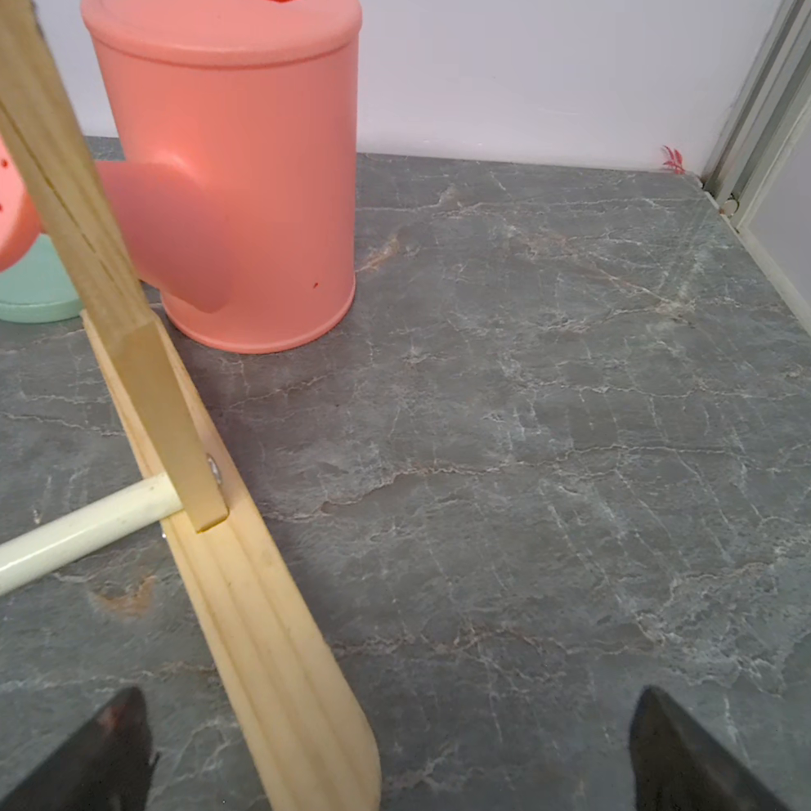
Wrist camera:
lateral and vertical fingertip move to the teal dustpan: 16.7 cm to the left, 2.0 cm up
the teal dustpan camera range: 25.4 cm
